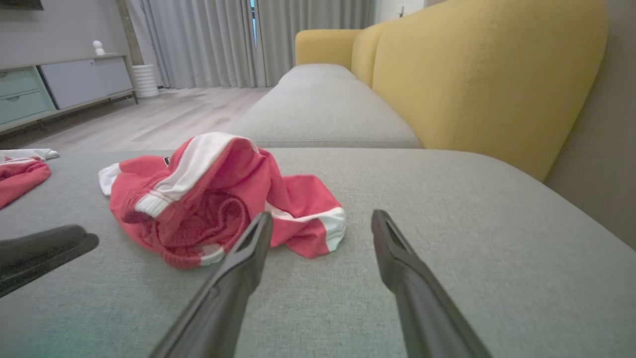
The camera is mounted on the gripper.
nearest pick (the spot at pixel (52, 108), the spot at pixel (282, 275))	the spot at pixel (282, 275)
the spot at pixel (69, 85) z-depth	1.85 metres
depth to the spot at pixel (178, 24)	3.09 metres
